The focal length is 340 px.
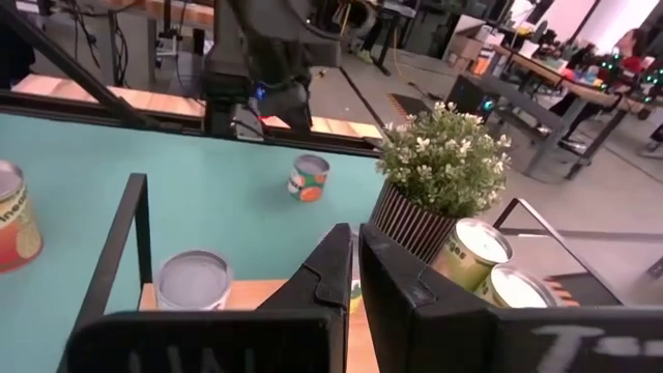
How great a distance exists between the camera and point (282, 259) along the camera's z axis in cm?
45.8

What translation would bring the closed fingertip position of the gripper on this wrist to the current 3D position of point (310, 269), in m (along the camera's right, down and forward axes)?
(-0.014, 0.000, -0.035)

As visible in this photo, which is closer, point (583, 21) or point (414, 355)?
point (414, 355)

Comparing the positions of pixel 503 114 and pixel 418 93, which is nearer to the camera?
pixel 503 114

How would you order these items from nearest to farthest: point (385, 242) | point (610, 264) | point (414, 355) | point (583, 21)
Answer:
point (414, 355) → point (385, 242) → point (610, 264) → point (583, 21)

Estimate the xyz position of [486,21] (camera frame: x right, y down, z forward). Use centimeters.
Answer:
(219.3, -227.8, 464.1)

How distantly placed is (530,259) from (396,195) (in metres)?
1.967

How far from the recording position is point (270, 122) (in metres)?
0.741

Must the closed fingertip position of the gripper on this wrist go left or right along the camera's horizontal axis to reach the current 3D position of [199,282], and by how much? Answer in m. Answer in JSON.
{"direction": "left", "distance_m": 0.123}

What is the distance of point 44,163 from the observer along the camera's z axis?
479mm

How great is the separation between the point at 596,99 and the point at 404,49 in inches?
115.85

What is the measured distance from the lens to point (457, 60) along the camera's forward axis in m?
5.093

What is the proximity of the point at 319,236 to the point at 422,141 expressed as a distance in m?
0.207

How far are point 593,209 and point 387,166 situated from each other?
10.220ft

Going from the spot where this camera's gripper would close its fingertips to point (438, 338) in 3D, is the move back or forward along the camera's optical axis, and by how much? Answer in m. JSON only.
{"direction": "back", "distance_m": 0.060}

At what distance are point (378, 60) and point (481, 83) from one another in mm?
1583

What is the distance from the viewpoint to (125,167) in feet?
1.698

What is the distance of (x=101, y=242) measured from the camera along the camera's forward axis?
403mm

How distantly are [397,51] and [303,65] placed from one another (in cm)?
521.5

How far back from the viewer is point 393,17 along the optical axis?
177.23 inches

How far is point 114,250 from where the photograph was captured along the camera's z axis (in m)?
0.203

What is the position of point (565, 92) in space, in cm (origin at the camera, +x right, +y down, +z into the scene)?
(233.4, -91.5, 329.4)

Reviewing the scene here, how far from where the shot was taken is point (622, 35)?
3.190 metres

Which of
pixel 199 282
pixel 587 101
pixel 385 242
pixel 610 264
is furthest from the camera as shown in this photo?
pixel 587 101

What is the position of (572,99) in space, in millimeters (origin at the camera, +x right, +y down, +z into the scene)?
(2248, -789, 3077)

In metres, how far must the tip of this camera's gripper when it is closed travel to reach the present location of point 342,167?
0.579

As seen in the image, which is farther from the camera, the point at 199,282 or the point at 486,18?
the point at 486,18
